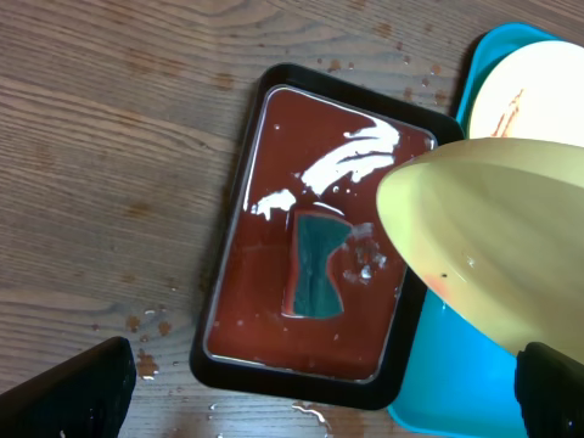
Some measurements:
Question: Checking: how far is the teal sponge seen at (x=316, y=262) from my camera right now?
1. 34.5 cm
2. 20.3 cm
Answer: 1.

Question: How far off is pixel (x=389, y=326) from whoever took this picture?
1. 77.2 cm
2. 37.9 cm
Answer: 2.

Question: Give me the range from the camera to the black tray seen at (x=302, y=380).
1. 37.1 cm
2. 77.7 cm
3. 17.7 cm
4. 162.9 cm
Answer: 1.

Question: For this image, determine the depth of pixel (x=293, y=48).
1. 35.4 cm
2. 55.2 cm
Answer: 1.

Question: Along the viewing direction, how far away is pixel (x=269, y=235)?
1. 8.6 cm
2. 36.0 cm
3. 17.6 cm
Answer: 2.

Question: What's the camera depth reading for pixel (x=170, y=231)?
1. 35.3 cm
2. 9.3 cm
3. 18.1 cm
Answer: 1.

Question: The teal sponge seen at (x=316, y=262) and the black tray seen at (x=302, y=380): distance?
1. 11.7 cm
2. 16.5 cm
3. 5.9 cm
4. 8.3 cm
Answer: 1.

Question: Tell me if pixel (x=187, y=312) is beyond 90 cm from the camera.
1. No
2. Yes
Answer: 1.

